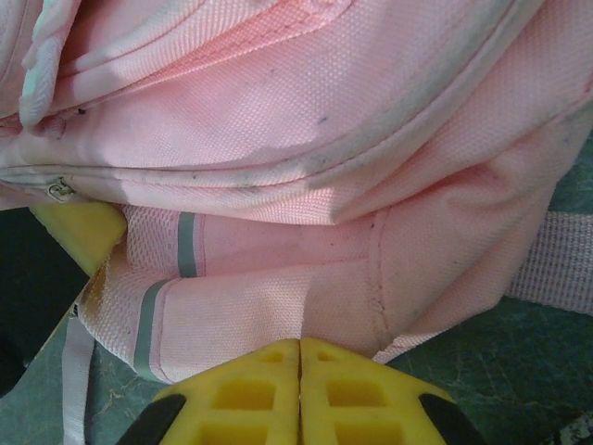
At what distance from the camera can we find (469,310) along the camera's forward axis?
0.094 metres

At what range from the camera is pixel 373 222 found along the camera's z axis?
9.2 centimetres

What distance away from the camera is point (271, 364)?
75 millimetres

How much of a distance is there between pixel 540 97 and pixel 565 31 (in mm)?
12

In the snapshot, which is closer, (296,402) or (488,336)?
(296,402)

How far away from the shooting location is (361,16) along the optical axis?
0.245 feet

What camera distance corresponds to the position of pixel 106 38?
0.336 ft

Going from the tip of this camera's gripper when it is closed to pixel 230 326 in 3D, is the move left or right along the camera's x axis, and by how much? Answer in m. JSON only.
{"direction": "left", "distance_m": 0.021}

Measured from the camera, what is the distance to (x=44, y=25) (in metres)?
0.103

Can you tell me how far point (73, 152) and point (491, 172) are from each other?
119 mm

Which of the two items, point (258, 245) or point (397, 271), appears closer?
point (397, 271)

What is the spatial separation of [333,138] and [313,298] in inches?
1.63

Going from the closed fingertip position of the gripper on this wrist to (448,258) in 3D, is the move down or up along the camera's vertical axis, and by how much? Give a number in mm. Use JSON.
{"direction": "up", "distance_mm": 26}

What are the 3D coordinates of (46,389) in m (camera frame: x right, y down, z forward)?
(-0.181, 0.121, 0.256)

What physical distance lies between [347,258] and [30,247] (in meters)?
0.095

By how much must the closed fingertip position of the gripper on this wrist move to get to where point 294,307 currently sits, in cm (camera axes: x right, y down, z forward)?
(-0.2, -1.2, 0.3)

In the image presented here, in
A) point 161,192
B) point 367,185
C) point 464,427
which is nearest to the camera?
point 464,427

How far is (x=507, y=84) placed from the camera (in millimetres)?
72

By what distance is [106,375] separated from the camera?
215 mm

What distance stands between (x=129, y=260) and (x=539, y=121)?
0.427ft

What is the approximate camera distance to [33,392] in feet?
0.875

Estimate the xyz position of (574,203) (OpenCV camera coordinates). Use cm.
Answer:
(7.3, -0.4, 9.6)

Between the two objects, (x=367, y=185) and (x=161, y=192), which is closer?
(x=367, y=185)

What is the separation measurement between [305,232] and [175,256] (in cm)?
5.0

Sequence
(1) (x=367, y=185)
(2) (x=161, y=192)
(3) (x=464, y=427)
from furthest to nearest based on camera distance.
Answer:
(2) (x=161, y=192), (1) (x=367, y=185), (3) (x=464, y=427)

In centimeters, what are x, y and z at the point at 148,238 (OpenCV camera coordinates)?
(-5.4, 0.7, 12.8)

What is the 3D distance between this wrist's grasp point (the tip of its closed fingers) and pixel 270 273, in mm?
23
